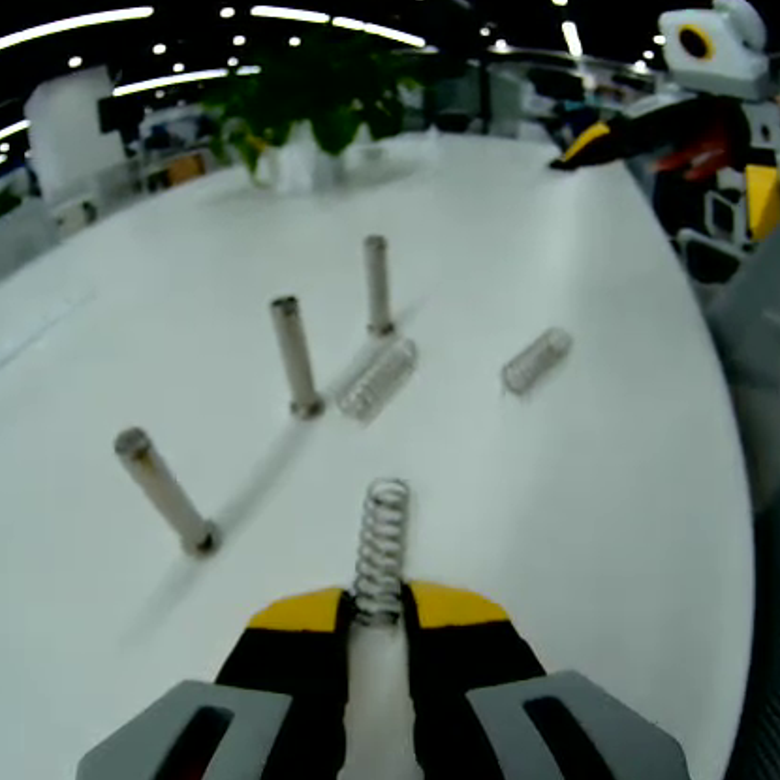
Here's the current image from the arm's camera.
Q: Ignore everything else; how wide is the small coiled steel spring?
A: 1.6 centimeters
